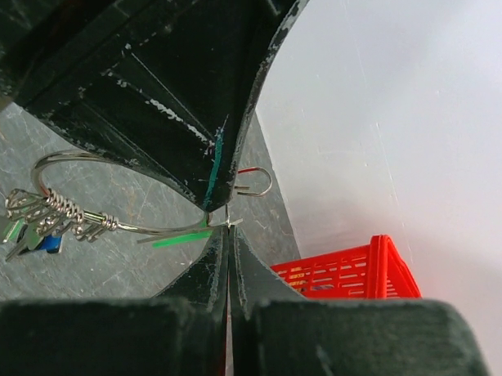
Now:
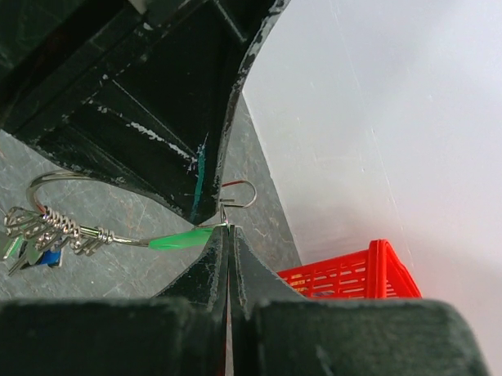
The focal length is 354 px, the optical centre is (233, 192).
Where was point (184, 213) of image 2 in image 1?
[197, 200]
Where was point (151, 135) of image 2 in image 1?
[170, 114]
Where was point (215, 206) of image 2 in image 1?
[229, 193]
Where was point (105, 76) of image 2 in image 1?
[127, 45]
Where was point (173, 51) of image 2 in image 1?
[197, 23]
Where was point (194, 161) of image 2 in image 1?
[211, 145]
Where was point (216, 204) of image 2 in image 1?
[230, 191]
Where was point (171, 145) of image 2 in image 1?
[189, 126]
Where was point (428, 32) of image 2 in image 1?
[439, 26]
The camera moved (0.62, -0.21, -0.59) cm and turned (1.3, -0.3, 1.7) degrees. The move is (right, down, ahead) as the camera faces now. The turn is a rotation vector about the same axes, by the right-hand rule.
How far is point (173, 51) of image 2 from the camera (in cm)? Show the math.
Match in image 1: (197, 23)
Lens distortion: small
Corrected for the turn = (197, 23) rotated by (-1.3, 0.3, -1.7) degrees = (194, 34)
Shift in x = 194 - 173 = 21 px
Pixels from centre = 194 - 233 = -39 px
Depth = (focal length · move right - pixels from centre · move ahead) / shift = (354 · 0.62 - (-39) · (-0.59)) / 21 = (219.48 - 23.01) / 21 = 196.47 / 21 = 9.4 cm
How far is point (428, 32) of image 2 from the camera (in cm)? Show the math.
Match in image 1: (439, 26)
Lens distortion: small
Corrected for the turn = (439, 26) rotated by (-1.3, 0.3, -1.7) degrees = (434, 29)
Shift in x = 434 - 428 = 6 px, too small to triangulate
Depth ≈ 58.4 cm
